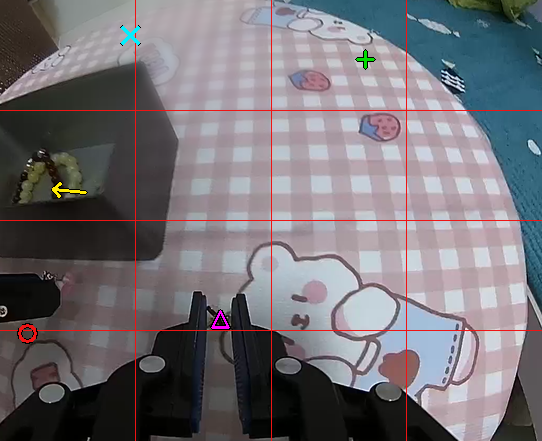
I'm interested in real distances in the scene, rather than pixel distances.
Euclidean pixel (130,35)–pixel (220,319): 323 millimetres
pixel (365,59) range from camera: 245 millimetres
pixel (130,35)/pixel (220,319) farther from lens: pixel (130,35)
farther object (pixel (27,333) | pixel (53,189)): pixel (53,189)
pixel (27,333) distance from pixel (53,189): 106 millimetres
